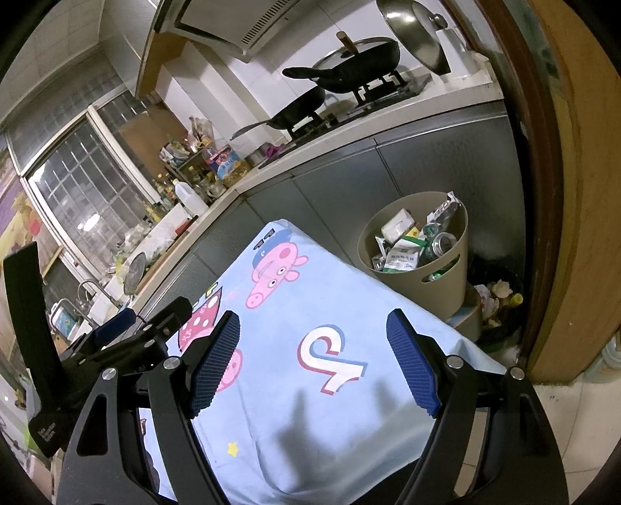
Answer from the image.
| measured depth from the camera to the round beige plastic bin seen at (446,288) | 36.4 cm |
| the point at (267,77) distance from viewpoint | 107.2 cm |
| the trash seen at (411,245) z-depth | 37.3 cm |
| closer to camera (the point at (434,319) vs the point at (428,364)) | the point at (428,364) |
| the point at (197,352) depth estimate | 8.4 cm |
